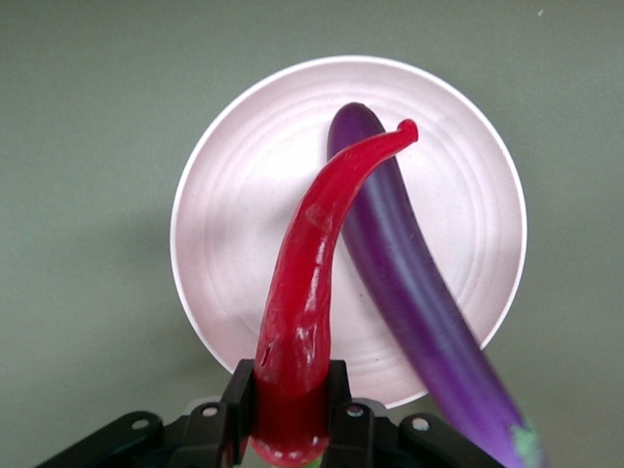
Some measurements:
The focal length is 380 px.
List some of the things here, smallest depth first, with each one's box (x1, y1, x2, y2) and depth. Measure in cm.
1. purple eggplant: [327, 103, 548, 468]; 17.6 cm
2. white plate: [171, 56, 526, 407]; 21.1 cm

